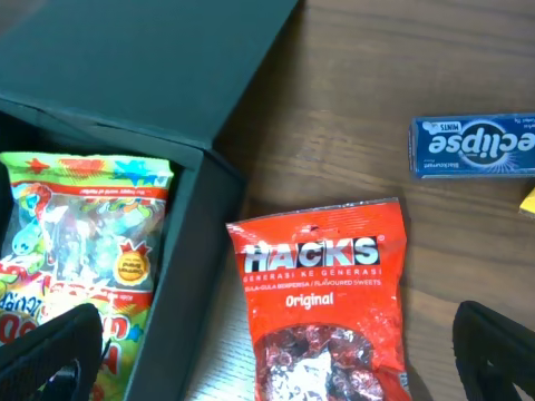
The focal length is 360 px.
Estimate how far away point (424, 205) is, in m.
0.243
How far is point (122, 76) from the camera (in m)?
0.228
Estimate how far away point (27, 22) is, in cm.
27.1
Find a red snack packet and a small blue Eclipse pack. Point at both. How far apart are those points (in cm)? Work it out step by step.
Red snack packet: at (318, 255), depth ≈ 23.1 cm
Small blue Eclipse pack: at (492, 145), depth ≈ 22.0 cm
Offset across the image ≈ 12.6 cm
Depth offset = 23.1 − 22.0 = 1.1 cm
Straight-line distance = √(offset across the image² + depth offset²) = √(12.6² + 1.1²) = 12.6 cm
